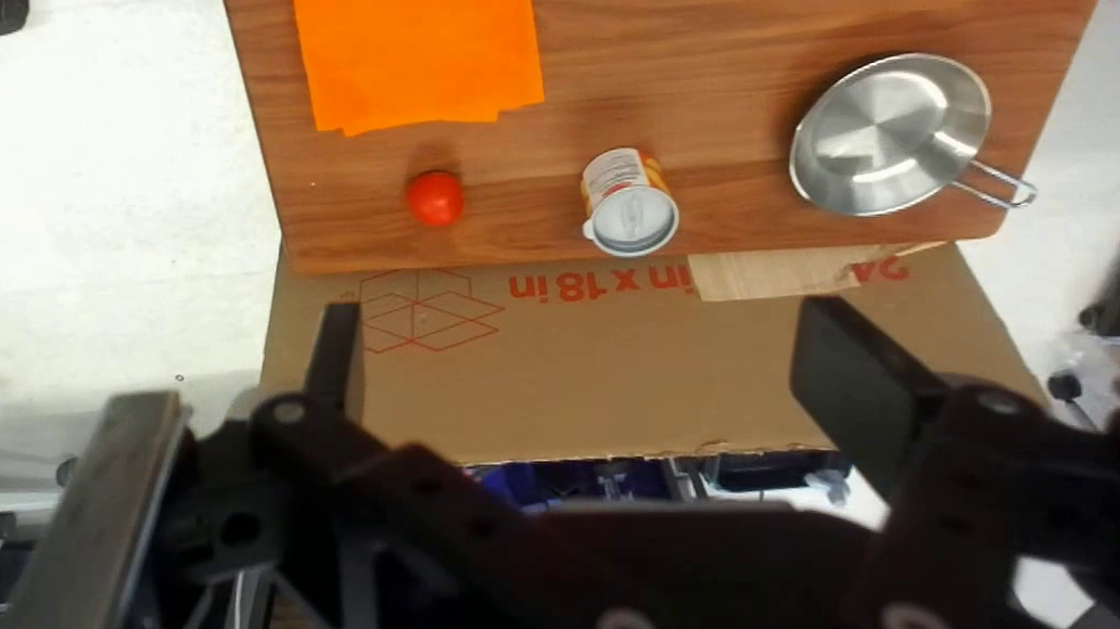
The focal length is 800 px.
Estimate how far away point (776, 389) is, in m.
0.57
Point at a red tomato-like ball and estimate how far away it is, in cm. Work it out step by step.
Pixel: (436, 199)
Endpoints: (405, 199), (463, 199)
Size in the image = 463 - 405 = 58 px
Real size ≈ 4.6 cm
Depth = focal length × real size / size in the image = 800 × 4.6 / 58 = 63.4 cm
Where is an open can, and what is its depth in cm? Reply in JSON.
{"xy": [631, 205], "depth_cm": 56.3}
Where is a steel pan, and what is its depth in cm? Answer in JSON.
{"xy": [894, 136], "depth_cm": 57.0}
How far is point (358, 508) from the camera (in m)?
0.09
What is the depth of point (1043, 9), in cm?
52.2
